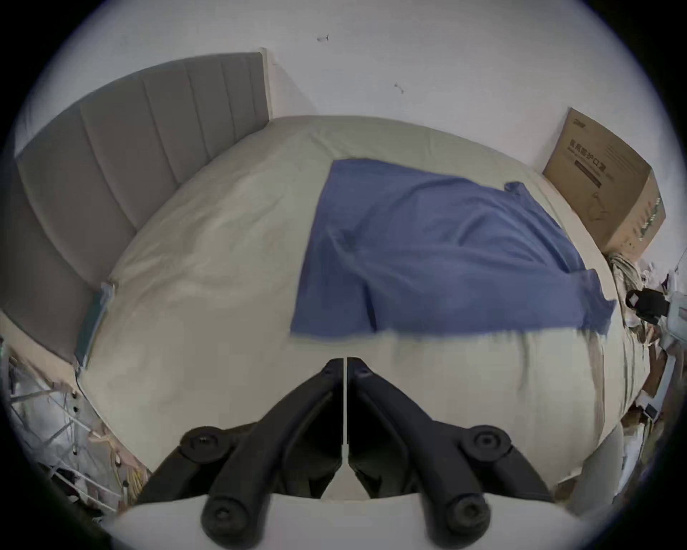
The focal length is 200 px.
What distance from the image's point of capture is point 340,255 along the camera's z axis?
0.807 feet

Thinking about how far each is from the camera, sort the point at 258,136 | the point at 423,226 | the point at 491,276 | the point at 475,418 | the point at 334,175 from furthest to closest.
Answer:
the point at 258,136
the point at 334,175
the point at 423,226
the point at 491,276
the point at 475,418

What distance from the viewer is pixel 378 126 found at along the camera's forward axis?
0.621 meters

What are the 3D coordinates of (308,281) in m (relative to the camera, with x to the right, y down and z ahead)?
(-0.040, 0.006, 0.225)

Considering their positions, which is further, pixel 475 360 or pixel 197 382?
pixel 475 360

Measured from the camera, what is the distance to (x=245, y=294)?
0.699 ft

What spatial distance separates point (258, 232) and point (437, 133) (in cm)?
85.0

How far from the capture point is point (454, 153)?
0.522m

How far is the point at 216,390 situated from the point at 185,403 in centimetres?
4.4

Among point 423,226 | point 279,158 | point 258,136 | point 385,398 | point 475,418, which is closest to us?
point 385,398

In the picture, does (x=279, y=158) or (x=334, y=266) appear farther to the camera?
(x=279, y=158)

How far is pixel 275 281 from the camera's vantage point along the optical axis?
0.223m

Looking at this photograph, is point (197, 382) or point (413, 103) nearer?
point (197, 382)

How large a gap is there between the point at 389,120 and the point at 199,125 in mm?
733

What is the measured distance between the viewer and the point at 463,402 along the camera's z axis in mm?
152

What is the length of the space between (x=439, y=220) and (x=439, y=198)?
0.073 metres

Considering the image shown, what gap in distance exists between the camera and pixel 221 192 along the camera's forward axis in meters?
0.340

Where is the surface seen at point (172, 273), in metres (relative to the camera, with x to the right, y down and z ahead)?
(-0.246, -0.004, 0.224)

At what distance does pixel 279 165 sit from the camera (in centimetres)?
39.8

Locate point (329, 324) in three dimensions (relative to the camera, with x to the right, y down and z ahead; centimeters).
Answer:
(-1.4, 4.8, 19.7)

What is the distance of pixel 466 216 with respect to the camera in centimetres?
31.4

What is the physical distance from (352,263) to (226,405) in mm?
204

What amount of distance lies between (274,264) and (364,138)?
50.1 centimetres
